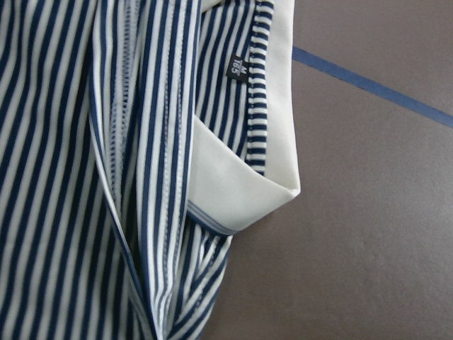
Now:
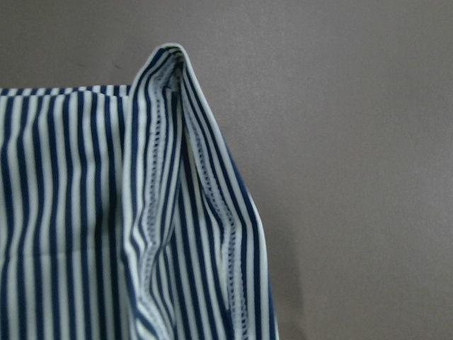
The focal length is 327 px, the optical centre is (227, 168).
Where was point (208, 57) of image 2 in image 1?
out of view
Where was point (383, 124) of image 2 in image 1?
out of view
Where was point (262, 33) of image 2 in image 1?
out of view
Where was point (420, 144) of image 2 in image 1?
out of view
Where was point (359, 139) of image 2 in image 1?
out of view
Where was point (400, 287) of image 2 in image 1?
out of view
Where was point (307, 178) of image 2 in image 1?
out of view
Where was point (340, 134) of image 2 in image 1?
out of view
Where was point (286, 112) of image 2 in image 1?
out of view
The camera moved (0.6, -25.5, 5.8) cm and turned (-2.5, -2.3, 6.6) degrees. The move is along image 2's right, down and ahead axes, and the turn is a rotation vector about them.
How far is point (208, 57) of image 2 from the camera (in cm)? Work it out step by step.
Same point in image 1: out of view, so can't triangulate
Depth by eye ≈ 19.3 cm
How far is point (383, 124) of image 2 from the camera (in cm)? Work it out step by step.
Same point in image 1: out of view, so can't triangulate
Depth by eye ≈ 22.0 cm
